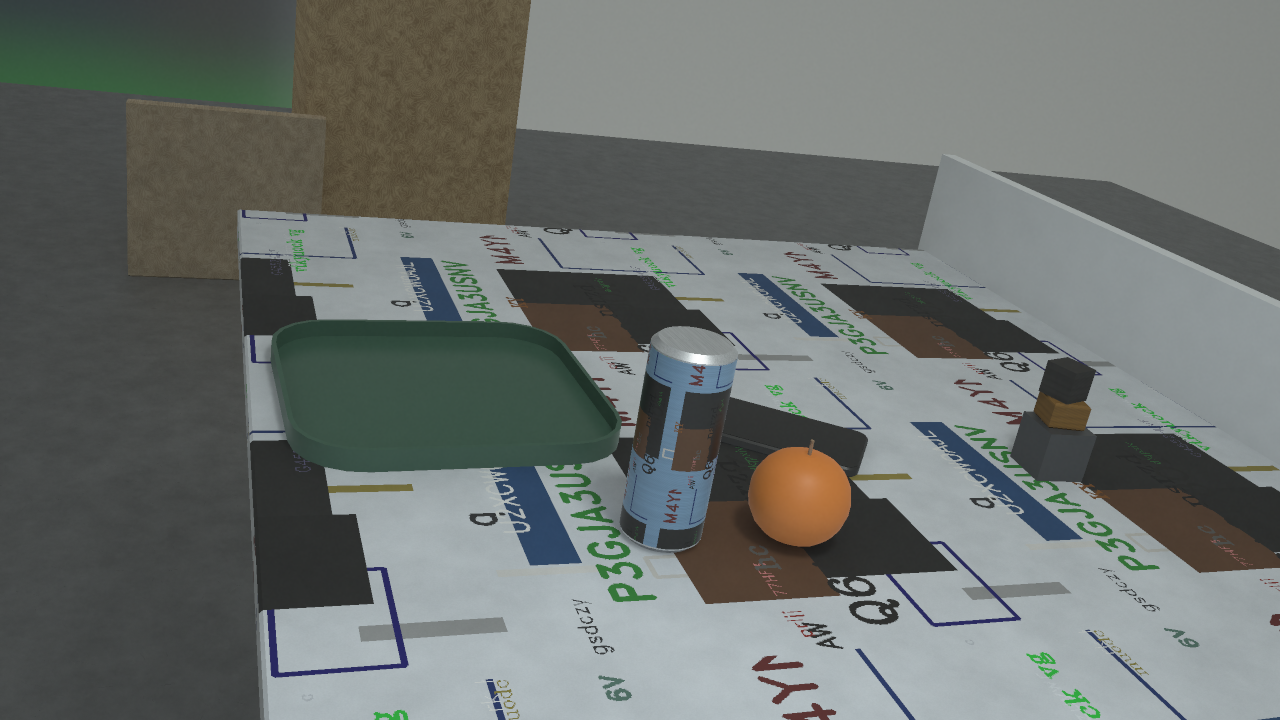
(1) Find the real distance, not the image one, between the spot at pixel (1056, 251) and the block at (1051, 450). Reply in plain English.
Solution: As the crow flies, the spot at pixel (1056, 251) to the block at (1051, 450) is 18.1 inches.
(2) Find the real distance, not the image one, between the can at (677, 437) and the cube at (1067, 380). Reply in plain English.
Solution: As the crow flies, the can at (677, 437) to the cube at (1067, 380) is 14.6 inches.
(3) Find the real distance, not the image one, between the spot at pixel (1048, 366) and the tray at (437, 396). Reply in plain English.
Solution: As the crow flies, the spot at pixel (1048, 366) to the tray at (437, 396) is 18.6 inches.
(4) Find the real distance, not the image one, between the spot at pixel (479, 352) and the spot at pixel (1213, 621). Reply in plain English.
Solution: As the crow flies, the spot at pixel (479, 352) to the spot at pixel (1213, 621) is 22.6 inches.
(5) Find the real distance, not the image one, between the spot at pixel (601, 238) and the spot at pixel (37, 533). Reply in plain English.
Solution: As the crow flies, the spot at pixel (601, 238) to the spot at pixel (37, 533) is 44.7 inches.
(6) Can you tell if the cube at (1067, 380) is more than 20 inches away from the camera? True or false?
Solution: true
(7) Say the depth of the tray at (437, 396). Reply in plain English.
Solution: The range from the camera to the tray at (437, 396) is 34.1 inches.
